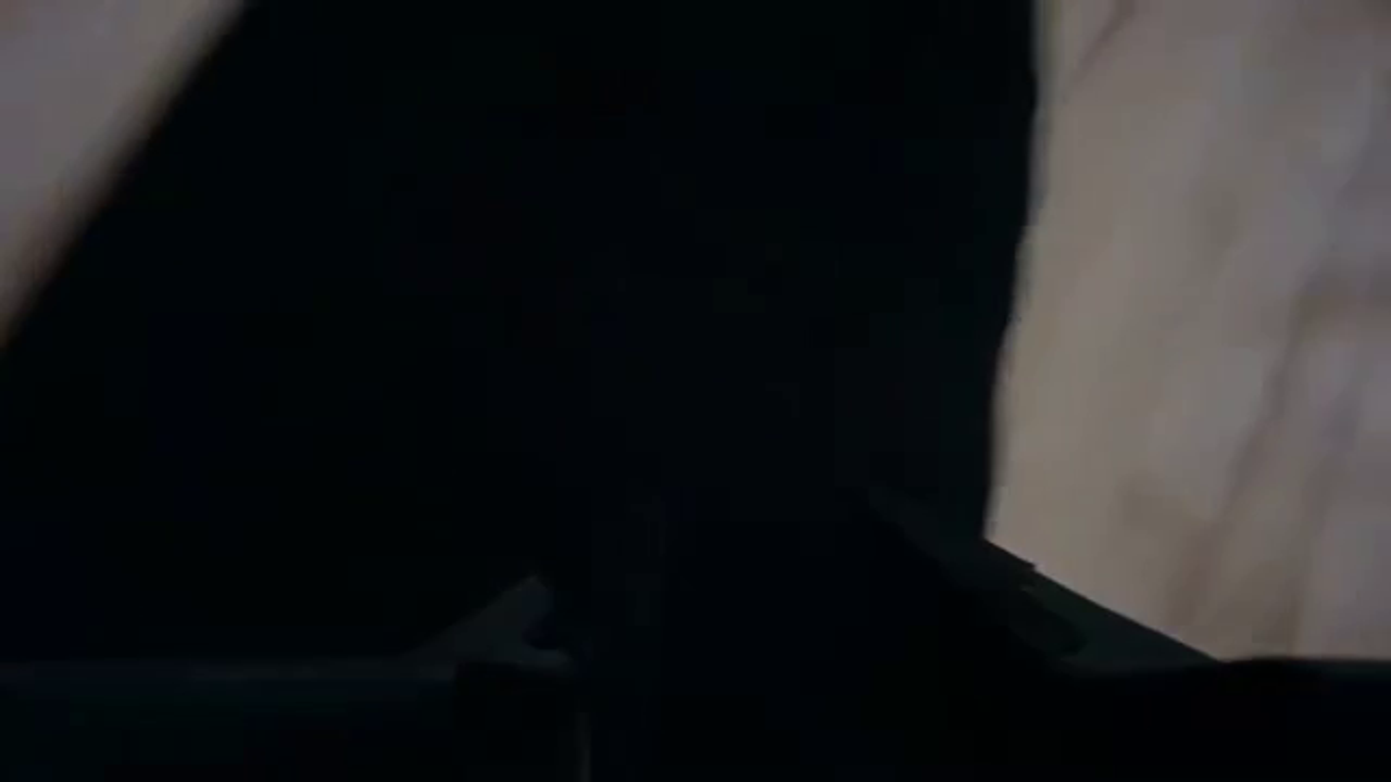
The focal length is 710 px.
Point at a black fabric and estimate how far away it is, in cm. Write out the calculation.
Location: (529, 292)
Endpoints: (20, 333), (1000, 333)
Size in pixels = 1000 - 20 = 980 px
Physical size: about 25.2 cm
Distance from the camera = focal length * physical size / size in pixels = 710 * 25.2 / 980 = 18.3 cm
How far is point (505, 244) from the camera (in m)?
0.177
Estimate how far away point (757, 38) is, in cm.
21.6
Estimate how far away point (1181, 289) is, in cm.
27.0
